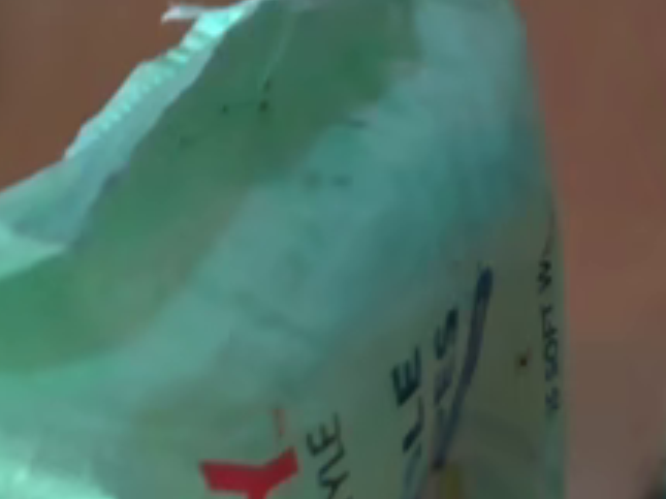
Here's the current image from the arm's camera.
Prompt: Determine whether point 66,103 is located at a distance greater than 800 mm from the camera. (yes/no)
Response: no

Prompt: Give me the range from the camera to point 633,72. Use mm. Reply in plain English.
Response: The z-distance from the camera to point 633,72 is 317 mm.

Prompt: Point 642,249 is how far from the camera? Use mm. Reply in plain English.
Response: Measured from the camera, point 642,249 is 304 mm away.

